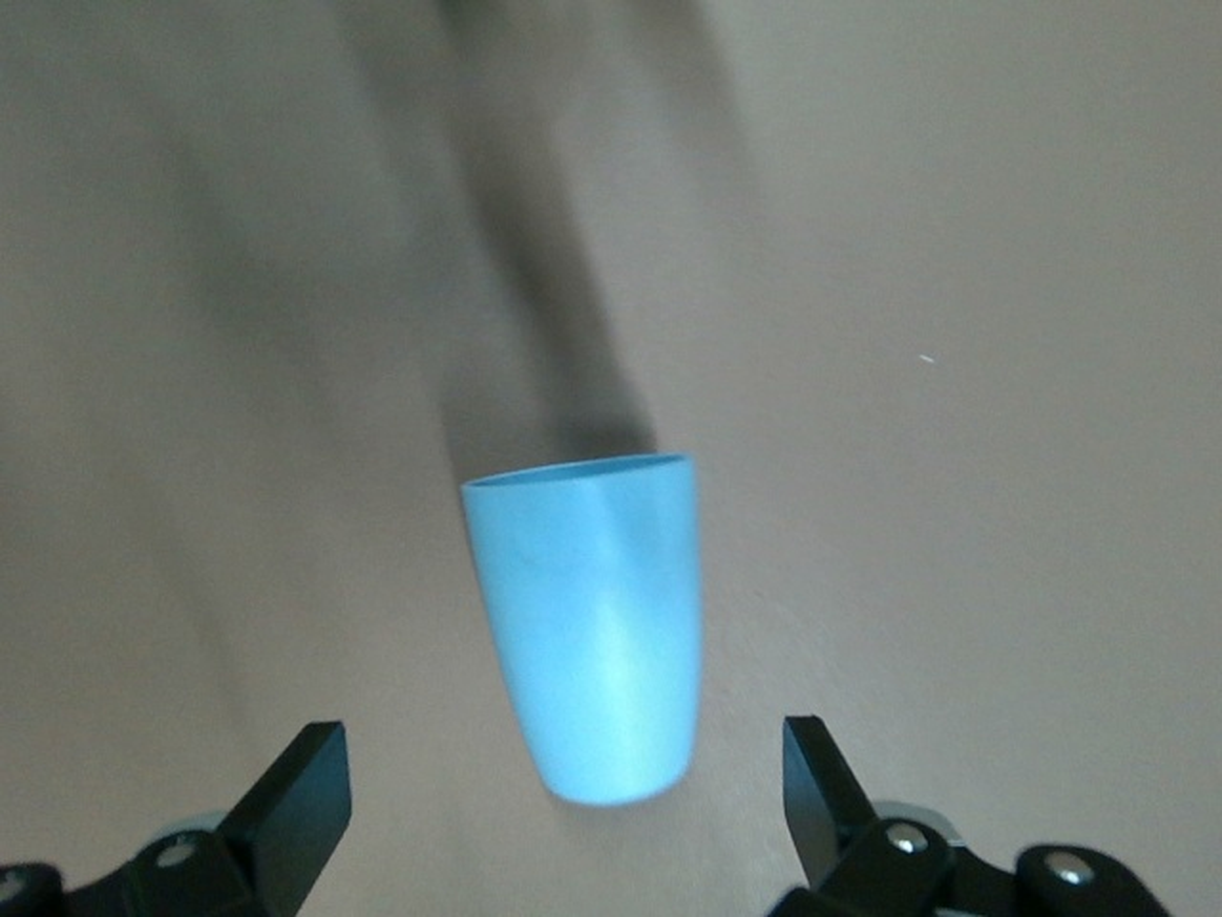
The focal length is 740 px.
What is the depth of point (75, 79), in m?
0.269
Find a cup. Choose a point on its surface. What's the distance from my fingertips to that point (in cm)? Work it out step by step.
Where the fingertips would meet: at (567, 730), depth ≈ 16.4 cm
Cup: at (583, 545), depth ≈ 20.9 cm
Ahead = object depth - fingertip depth = 20.9 - 16.4 = 4.5 cm
Right of the fingertips ≈ 0.2 cm
Down from the fingertips ≈ -3.6 cm
Straight-line distance = √(ahead² + right² + down²) = √(4.5² + 0.2² + (-3.6)²) = 5.8 cm
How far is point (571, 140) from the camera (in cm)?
27.8
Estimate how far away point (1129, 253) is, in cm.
28.6
